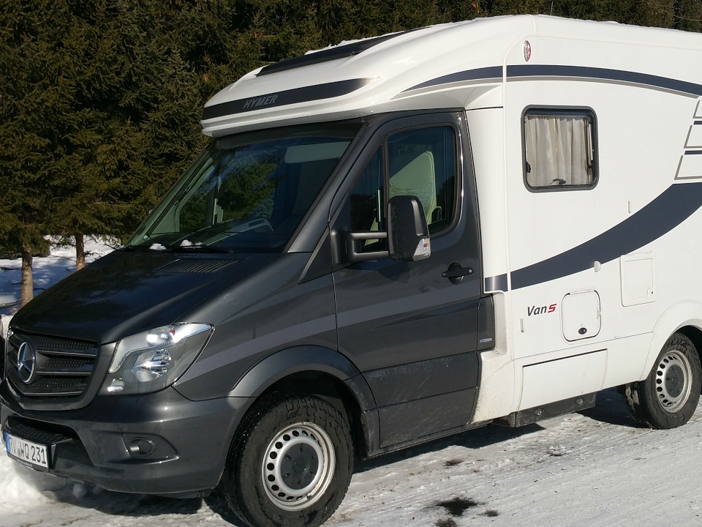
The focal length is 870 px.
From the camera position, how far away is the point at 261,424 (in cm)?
487

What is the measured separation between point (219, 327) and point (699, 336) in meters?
4.64

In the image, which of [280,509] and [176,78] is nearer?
[280,509]

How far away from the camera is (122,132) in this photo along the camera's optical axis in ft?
40.7

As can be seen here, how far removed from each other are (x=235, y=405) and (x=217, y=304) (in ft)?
1.81

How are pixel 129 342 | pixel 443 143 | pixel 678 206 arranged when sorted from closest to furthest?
pixel 129 342 → pixel 443 143 → pixel 678 206

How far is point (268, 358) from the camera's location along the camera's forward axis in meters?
4.82

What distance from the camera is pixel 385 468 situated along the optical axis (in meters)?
6.25

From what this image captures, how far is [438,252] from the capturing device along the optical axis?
559 centimetres

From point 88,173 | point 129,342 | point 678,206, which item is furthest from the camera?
point 88,173

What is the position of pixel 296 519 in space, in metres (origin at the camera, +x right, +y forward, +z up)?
(-0.31, 5.05, -1.48)

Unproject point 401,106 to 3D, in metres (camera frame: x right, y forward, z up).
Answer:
(0.32, 5.57, 1.00)

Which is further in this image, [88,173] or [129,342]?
[88,173]

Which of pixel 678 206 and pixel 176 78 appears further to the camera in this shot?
pixel 176 78

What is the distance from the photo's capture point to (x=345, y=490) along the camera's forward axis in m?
5.27

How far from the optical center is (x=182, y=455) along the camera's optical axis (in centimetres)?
459

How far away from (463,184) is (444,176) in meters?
0.15

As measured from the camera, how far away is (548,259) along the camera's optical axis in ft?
20.2

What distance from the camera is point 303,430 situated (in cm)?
508

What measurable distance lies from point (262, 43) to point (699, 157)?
28.9 ft

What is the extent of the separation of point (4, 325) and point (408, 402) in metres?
5.77

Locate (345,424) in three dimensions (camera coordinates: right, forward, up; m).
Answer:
(-0.03, 5.28, -0.97)

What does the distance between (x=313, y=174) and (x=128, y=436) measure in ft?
6.19
